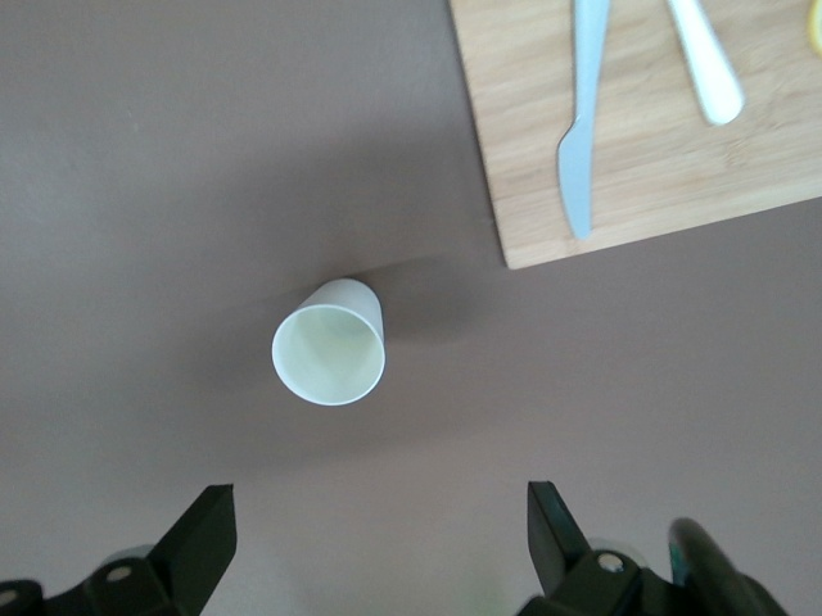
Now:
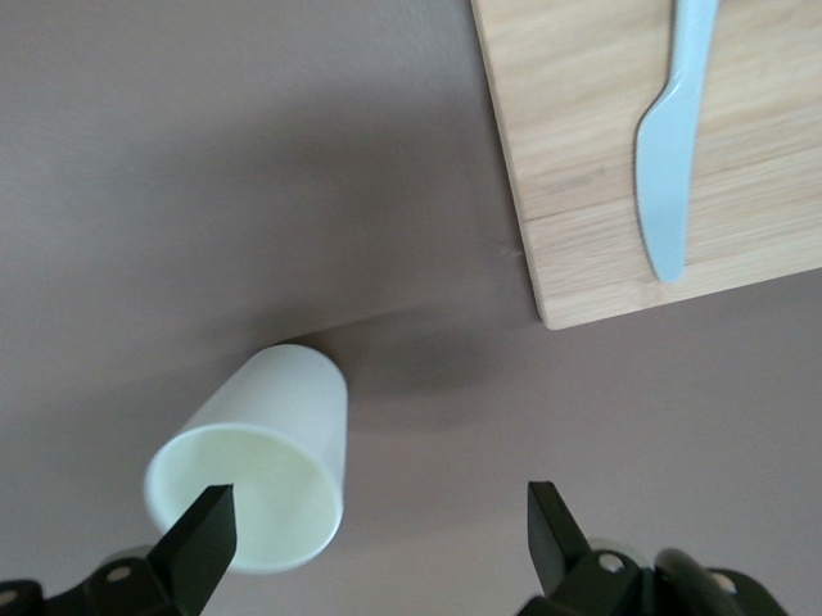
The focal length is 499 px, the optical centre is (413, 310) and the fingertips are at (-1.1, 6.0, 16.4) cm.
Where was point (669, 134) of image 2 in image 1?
[576, 150]
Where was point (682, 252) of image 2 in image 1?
[588, 221]
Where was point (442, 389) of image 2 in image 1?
[444, 312]
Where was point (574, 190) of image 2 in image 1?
[523, 182]
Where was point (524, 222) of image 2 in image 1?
[494, 201]
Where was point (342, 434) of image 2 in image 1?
[381, 329]
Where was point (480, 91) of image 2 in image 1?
[469, 123]
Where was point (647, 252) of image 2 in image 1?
[568, 220]
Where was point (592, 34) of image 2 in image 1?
[531, 93]
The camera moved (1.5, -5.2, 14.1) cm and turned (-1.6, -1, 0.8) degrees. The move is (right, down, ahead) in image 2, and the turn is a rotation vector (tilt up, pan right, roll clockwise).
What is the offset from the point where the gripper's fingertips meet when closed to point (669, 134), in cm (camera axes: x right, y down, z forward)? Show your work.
In image 1: (576, 150)
Lens distortion: small
With the camera's turn undone = (576, 150) rotated by (1.6, 1, -0.8) degrees = (585, 131)
Disparity in x = 585 - 669 = -84 px
Pixels from centre = 585 - 413 = 172 px
Depth = (focal length · move right - pixels from centre · move ahead) / disparity = (499 · 1.5 - 172 · 14.1) / (-84) = (748.5 - 2425.2) / (-84) = -1676.7 / (-84) = 20.0 cm
Right of the camera = (x - centre x) · depth / focal length = (669 - 413) · 20.0 / 499 = 10.3 cm
Down from the camera = (y - centre y) · depth / focal length = (134 - 310) · 20.0 / 499 = -7.1 cm
Offset = (right, down, depth) - fingertips = (10.3, -7.1, 20.0) - (-1.1, 6.0, 16.4) = (11.4, -13.1, 3.6) cm
Would the fingertips close on that exact spot? no
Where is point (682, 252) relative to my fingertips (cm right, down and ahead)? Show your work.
In image 1: (588, 221)
Lens distortion: small
With the camera's turn undone = (588, 221) rotated by (1.6, 1, -0.8) degrees = (597, 203)
Disparity in x = 597 - 682 = -85 px
Pixels from centre = 597 - 413 = 184 px
Depth = (focal length · move right - pixels from centre · move ahead) / disparity = (499 · 1.5 - 184 · 14.1) / (-85) = (748.5 - 2594.4) / (-85) = -1845.9 / (-85) = 21.7 cm
Right of the camera ≈ 11.9 cm
Down from the camera ≈ -2.5 cm
Offset = (right, down, depth) - fingertips = (11.9, -2.5, 21.7) - (-1.1, 6.0, 16.4) = (13.0, -8.5, 5.3) cm
Would the fingertips close on that exact spot? no
